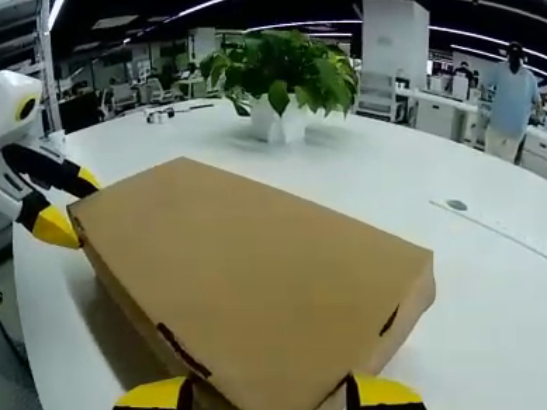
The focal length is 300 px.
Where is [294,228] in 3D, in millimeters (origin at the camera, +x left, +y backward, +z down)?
(-13, -187, 15)

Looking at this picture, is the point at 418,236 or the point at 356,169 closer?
the point at 418,236

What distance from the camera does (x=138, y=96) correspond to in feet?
18.034

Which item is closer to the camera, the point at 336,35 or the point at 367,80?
the point at 367,80

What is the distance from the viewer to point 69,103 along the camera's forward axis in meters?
2.100

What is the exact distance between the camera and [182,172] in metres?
0.272

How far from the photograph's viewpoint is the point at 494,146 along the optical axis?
6.861 feet

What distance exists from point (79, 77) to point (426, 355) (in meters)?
7.260

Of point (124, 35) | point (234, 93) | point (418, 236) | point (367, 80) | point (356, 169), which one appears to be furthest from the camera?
point (124, 35)

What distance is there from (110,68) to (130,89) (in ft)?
2.859

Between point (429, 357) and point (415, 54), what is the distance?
5.888 metres

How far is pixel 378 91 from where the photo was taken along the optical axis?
306.7cm

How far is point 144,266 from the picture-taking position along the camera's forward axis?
16.0 cm

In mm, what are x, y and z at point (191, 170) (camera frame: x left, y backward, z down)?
(77, -273, -34)

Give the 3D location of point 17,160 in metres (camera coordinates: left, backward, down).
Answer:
(0.262, -0.220, -0.060)

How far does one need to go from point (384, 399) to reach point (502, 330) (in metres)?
0.240

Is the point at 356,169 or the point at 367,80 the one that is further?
the point at 367,80

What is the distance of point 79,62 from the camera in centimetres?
502.2

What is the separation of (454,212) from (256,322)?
429 mm

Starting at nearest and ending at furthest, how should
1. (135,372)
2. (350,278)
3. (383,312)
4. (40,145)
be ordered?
(383,312), (350,278), (135,372), (40,145)

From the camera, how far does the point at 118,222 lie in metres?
0.205

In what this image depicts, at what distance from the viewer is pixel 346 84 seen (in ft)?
2.240

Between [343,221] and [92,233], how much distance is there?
187mm
